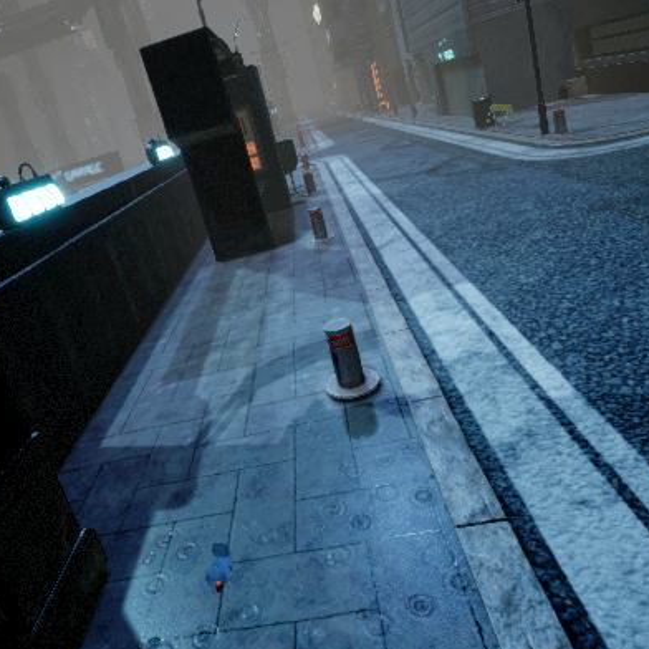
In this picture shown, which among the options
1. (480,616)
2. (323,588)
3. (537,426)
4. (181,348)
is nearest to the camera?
(480,616)

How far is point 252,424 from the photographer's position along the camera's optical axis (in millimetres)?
4507

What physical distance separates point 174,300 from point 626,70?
46.9 feet

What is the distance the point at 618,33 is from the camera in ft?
51.8

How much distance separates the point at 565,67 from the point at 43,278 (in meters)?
18.4

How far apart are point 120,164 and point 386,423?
1944 inches

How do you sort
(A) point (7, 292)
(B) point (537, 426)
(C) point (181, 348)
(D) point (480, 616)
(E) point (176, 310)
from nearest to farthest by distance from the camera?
(D) point (480, 616) < (B) point (537, 426) < (A) point (7, 292) < (C) point (181, 348) < (E) point (176, 310)

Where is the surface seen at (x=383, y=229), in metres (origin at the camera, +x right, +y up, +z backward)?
(0.93, 1.64, -9.03)

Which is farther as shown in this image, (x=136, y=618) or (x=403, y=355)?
(x=403, y=355)

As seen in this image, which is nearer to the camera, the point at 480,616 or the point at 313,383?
the point at 480,616

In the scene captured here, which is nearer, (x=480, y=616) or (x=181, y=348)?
(x=480, y=616)

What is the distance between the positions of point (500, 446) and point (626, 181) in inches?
244

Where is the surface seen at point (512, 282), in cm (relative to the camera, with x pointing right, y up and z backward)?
(192, 49, -593)

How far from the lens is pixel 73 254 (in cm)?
543

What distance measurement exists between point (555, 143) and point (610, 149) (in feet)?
5.93

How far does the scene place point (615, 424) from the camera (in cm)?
368

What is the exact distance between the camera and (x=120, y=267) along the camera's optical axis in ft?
21.8

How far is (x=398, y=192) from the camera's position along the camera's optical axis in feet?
37.3

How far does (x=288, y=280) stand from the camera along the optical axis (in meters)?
7.74

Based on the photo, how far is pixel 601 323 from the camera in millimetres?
4796

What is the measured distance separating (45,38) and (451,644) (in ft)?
206

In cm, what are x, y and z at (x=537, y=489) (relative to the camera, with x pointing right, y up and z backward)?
(116, -90, -335)

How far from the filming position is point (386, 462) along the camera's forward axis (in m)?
3.76
